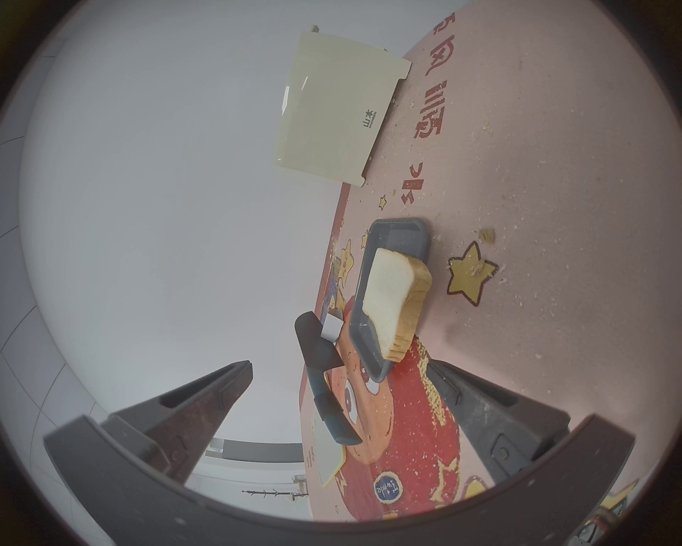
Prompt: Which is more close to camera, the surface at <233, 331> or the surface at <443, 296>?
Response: Of the surface at <233, 331> and the surface at <443, 296>, the shallower in depth is the surface at <443, 296>.

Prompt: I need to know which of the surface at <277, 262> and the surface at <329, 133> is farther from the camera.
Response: Of the two, the surface at <277, 262> and the surface at <329, 133>, the farther is the surface at <277, 262>.

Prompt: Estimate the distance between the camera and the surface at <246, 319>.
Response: The surface at <246, 319> sits 591 mm from the camera.

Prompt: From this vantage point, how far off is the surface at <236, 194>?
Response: The surface at <236, 194> sits 426 mm from the camera.

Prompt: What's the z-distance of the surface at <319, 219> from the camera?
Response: The surface at <319, 219> has a depth from the camera of 500 mm.

